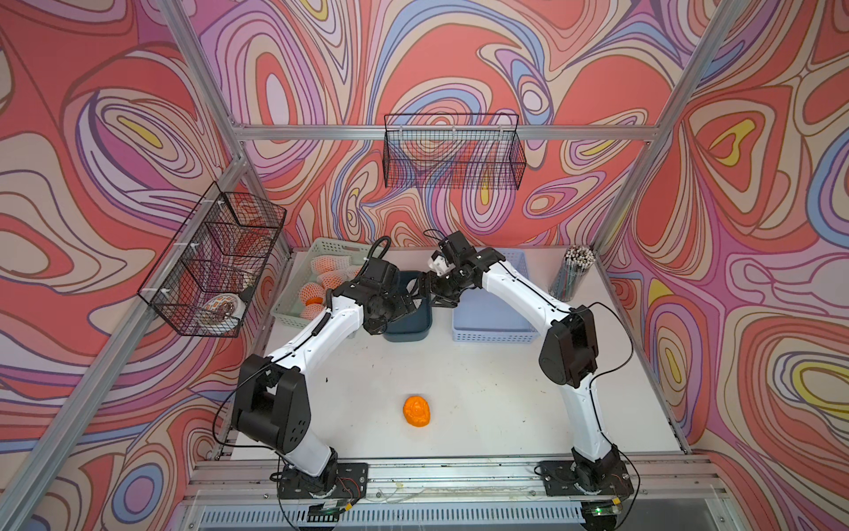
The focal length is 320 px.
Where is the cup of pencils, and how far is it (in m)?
(576, 261), 0.942 m
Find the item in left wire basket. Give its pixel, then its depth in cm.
(224, 310), 71.5 cm
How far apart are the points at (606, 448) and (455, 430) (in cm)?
34.1
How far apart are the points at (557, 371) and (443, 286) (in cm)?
33.0
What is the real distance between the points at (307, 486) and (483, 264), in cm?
59.9
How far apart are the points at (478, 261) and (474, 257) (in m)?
0.012
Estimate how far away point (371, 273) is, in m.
0.700
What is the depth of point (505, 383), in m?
0.899
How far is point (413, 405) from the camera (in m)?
0.817
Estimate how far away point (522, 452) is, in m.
0.791
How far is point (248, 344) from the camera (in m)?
1.008
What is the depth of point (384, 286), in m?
0.696
